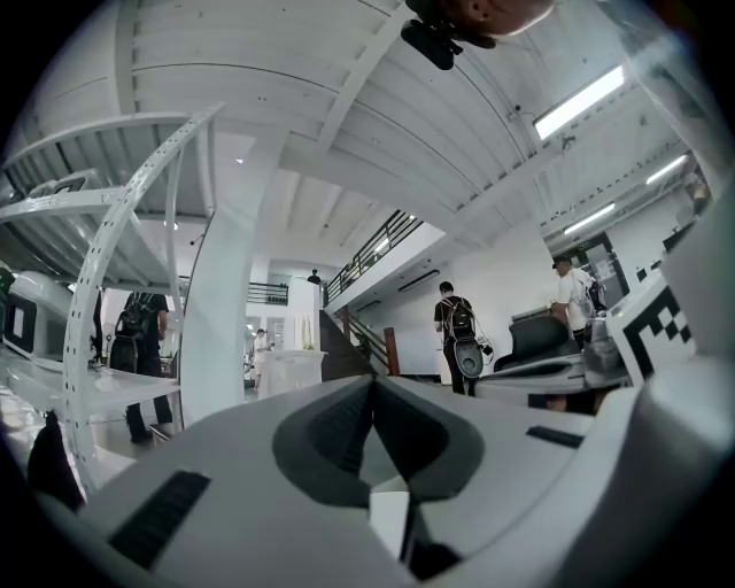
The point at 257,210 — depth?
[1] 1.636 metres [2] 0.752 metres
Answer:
2
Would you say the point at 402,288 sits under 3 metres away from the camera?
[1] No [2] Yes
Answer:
1
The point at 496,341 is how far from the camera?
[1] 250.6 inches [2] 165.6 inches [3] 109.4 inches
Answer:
3
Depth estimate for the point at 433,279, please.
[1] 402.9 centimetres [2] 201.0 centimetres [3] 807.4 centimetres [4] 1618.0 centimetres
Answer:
1
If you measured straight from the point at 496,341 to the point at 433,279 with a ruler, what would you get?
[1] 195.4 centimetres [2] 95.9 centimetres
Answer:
1
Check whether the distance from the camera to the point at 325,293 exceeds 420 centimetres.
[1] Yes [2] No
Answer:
1
